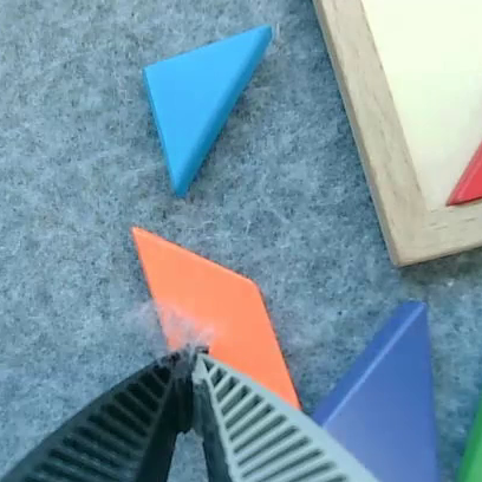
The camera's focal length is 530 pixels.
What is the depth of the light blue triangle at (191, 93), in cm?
13.4
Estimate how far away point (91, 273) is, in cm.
14.3
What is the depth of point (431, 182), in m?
0.129
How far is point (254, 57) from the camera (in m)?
0.134
